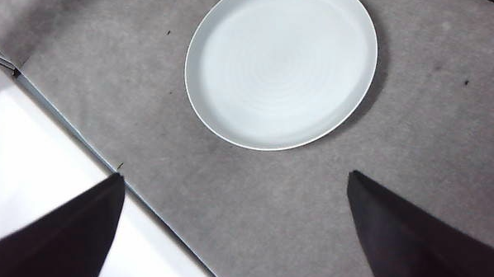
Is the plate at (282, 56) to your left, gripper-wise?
no
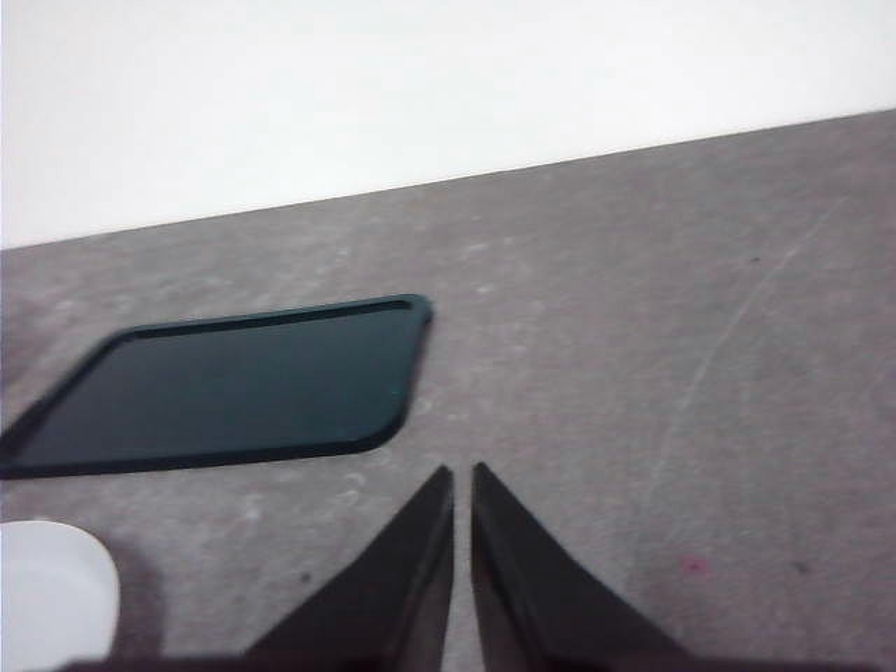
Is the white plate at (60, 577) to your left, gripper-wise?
yes
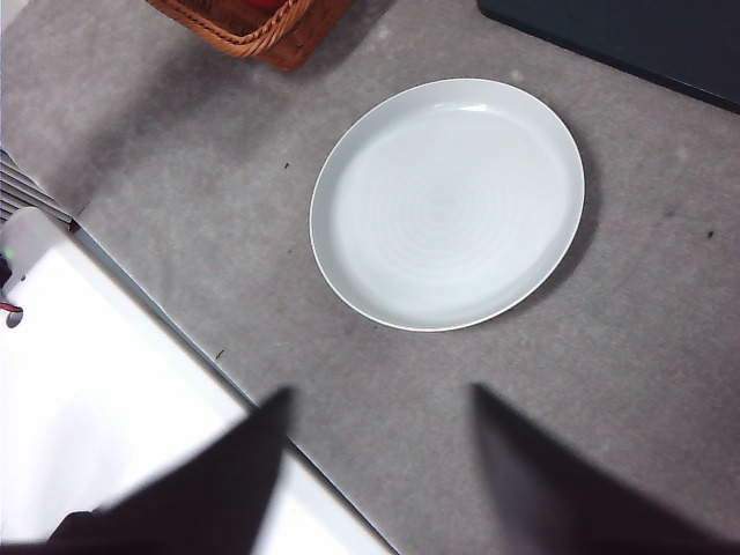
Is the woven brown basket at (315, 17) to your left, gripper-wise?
yes
